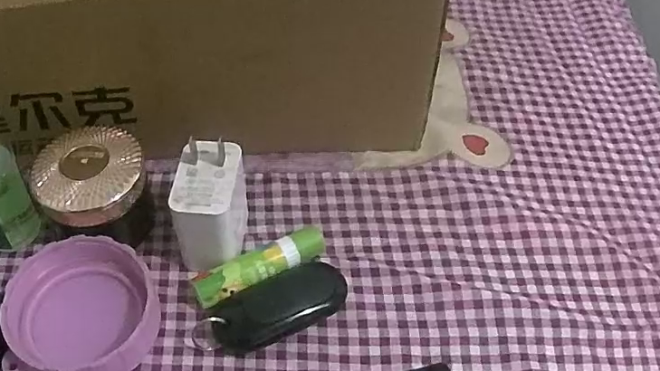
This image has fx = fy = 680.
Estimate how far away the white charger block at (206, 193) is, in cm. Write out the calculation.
Actual size ~ 5.7 cm
Edge pixels: (203, 141), (212, 268)
Size in the image = sqrt((212 - 203)**2 + (268 - 141)**2) = 127 px
Distance from the camera = focal length * actual size / size in the image = 680 * 5.7 / 127 = 30.5 cm
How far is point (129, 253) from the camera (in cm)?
30.0
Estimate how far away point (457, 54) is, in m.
0.405
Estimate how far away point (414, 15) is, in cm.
28.4
